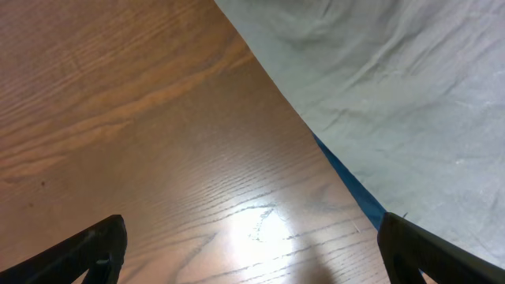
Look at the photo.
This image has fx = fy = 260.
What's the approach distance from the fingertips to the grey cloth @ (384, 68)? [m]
~0.229 meters
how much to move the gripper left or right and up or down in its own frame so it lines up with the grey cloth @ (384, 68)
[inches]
Right: 6.0 inches, up: 1.0 inches
